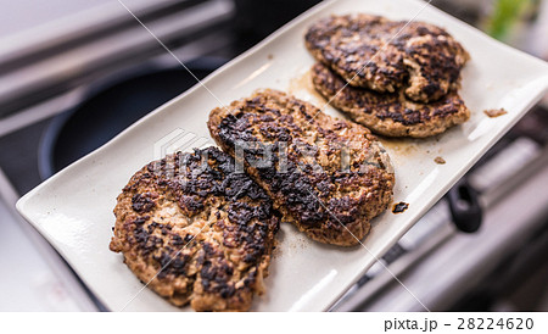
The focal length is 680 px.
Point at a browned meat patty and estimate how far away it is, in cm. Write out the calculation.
Pixel: (308, 163)
Endpoints: (213, 110), (379, 212)
Span in the image = √((379 - 213)² + (212 - 110)²) = 195 px
Actual span ≈ 11.0 cm
Distance = focal length · actual span / span in the image = 680 · 11.0 / 195 = 38.4 cm
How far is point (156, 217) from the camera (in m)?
0.36
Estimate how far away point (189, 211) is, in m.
0.36
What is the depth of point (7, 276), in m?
0.39
